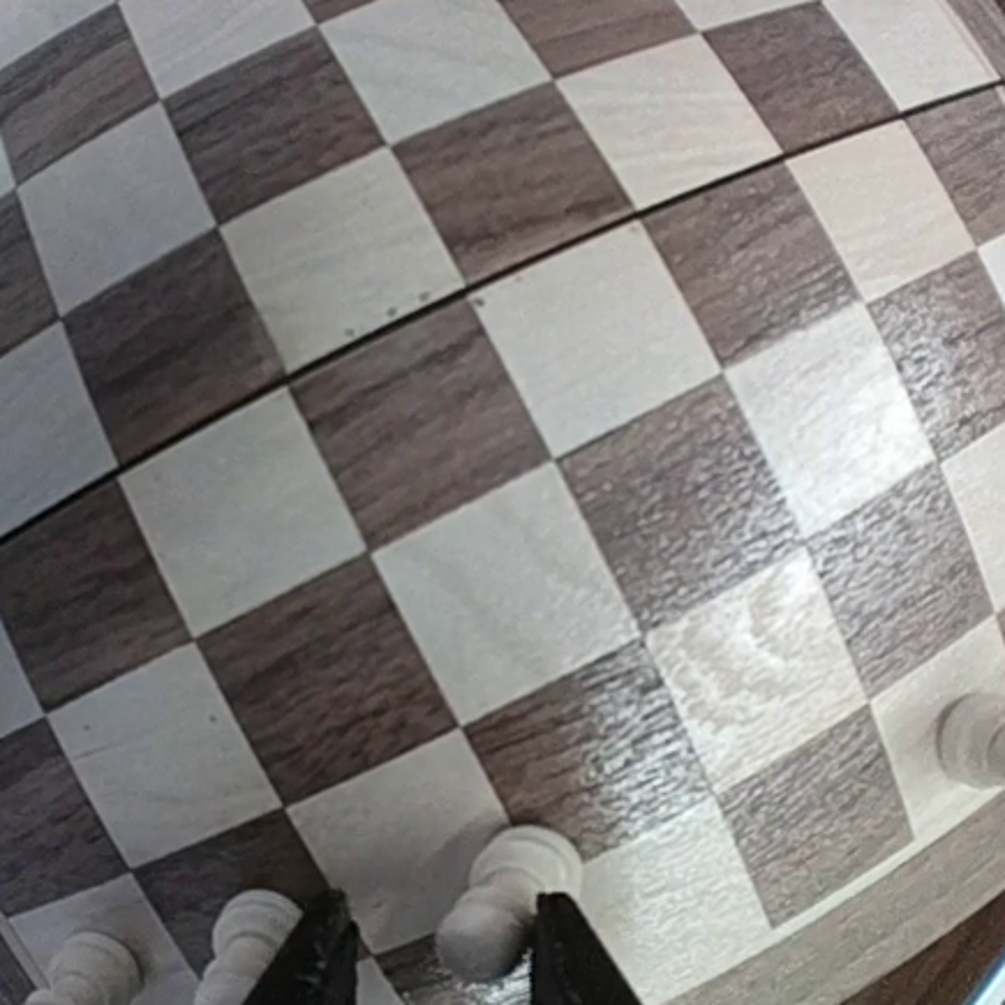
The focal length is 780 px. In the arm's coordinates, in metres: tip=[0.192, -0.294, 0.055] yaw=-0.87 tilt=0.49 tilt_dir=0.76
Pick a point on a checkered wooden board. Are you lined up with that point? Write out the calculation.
Checkered wooden board: at (650, 525)
Going straight down, the gripper lands at: (445, 927)
Gap right in the picture ≈ 0.030 m
Gap up in the picture ≈ 0.054 m
Picture right, in the arm's axes = (cos(yaw), sin(yaw)) = (cos(-0.87), sin(-0.87)) = (0.645, -0.764)
Picture up, in the arm's axes = (-sin(yaw), cos(yaw)) = (0.764, 0.645)
Move = gap right · picture right + gap up · picture up = 0.030 · (0.645, -0.764) + 0.054 · (0.764, 0.645) = (0.061, 0.012) m
Target = tip + move = (0.192, -0.294) + (0.061, 0.012) = (0.253, -0.282) m
Distance to move = √(0.061² + 0.012²) = 0.062 m
Lined up (within 0.02 m)? 0.062 ≥ 0.02, so no
